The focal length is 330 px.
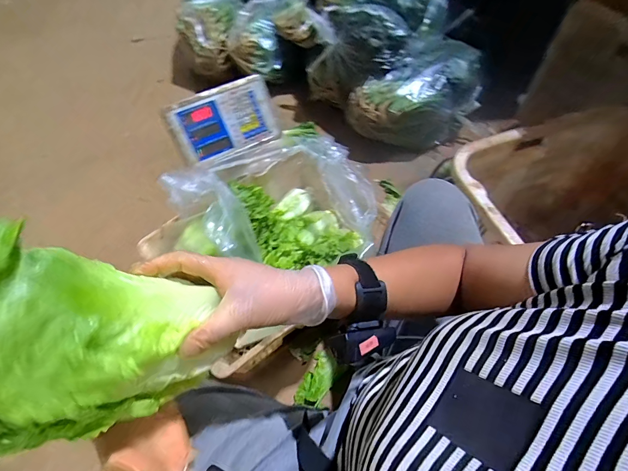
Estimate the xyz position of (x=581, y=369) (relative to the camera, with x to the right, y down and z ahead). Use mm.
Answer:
(164, 82, 204)

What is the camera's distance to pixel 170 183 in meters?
0.517

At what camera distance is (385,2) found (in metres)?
0.997

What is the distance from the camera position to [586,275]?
25.3 cm

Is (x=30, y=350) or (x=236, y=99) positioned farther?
(x=236, y=99)

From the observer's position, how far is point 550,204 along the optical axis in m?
0.963

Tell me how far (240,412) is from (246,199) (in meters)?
0.413

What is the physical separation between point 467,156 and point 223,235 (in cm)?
52.3

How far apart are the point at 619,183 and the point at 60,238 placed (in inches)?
62.42

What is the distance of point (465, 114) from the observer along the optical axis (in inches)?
45.26

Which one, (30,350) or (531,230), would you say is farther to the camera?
(531,230)

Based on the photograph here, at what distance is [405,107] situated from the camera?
101.4cm

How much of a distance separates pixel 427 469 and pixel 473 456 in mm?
33

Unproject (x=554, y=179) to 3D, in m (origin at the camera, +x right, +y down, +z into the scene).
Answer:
(0.638, -0.149, 0.883)

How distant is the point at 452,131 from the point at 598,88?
398 mm

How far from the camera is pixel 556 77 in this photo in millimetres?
843

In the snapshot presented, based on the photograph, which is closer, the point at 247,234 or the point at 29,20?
the point at 247,234

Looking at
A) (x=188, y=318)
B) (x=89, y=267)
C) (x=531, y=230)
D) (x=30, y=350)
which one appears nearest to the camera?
(x=30, y=350)

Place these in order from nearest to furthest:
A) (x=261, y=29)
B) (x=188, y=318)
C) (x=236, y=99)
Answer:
(x=188, y=318) → (x=236, y=99) → (x=261, y=29)

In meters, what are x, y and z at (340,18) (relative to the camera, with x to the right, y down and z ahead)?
(0.081, -0.668, 1.021)

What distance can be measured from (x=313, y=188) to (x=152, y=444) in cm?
67.5

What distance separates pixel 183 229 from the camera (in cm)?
70.8

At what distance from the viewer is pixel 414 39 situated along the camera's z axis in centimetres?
104.2
